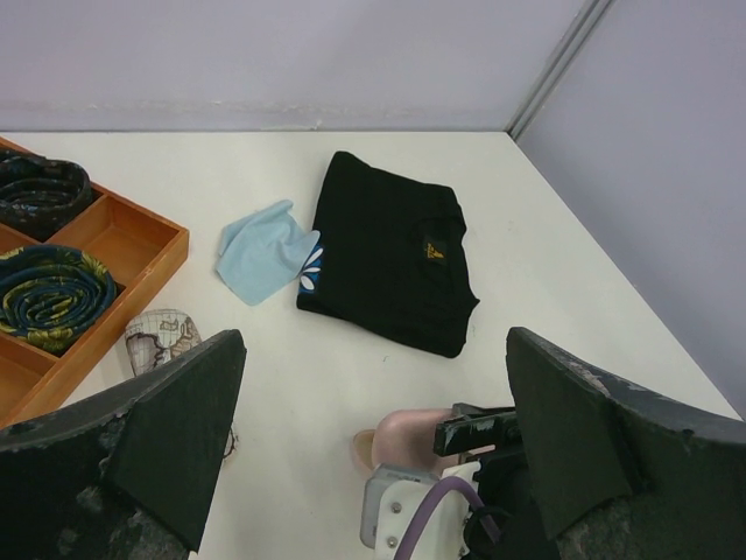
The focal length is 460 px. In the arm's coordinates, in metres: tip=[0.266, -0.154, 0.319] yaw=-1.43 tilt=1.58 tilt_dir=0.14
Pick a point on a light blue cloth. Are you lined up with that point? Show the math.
Light blue cloth: at (265, 250)
Going straight down, the gripper lands at: (255, 532)
Gap right in the image ≈ -0.038 m (measured in the arm's xy plane; from this camera angle, the point appears right of the landing spot)
Gap up in the image ≈ 0.293 m
Image right, in the arm's axes = (cos(yaw), sin(yaw)) = (cos(-1.43), sin(-1.43)) = (0.140, -0.990)
Image up, in the arm's axes = (-sin(yaw), cos(yaw)) = (0.990, 0.140)
Move = gap right · image right + gap up · image up = -0.038 · (0.140, -0.990) + 0.293 · (0.990, 0.140) = (0.285, 0.079) m
Target = tip + move = (0.266, -0.154) + (0.285, 0.079) = (0.551, -0.075) m
Distance to move = √(0.285² + 0.079²) = 0.296 m
Lined up (within 0.02 m)? 0.296 ≥ 0.02, so no
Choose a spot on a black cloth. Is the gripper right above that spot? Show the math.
Black cloth: at (389, 273)
Going straight down, the gripper lands at: (255, 532)
Gap right in the image ≈ 0.113 m
Gap up in the image ≈ 0.287 m
Image right, in the arm's axes = (cos(yaw), sin(yaw)) = (cos(-1.43), sin(-1.43)) = (0.140, -0.990)
Image up, in the arm's axes = (-sin(yaw), cos(yaw)) = (0.990, 0.140)
Move = gap right · image right + gap up · image up = 0.113 · (0.140, -0.990) + 0.287 · (0.990, 0.140) = (0.300, -0.072) m
Target = tip + move = (0.266, -0.154) + (0.300, -0.072) = (0.566, -0.226) m
Distance to move = √(0.300² + (-0.072)²) = 0.309 m
Lined up (within 0.02 m)? 0.309 ≥ 0.02, so no
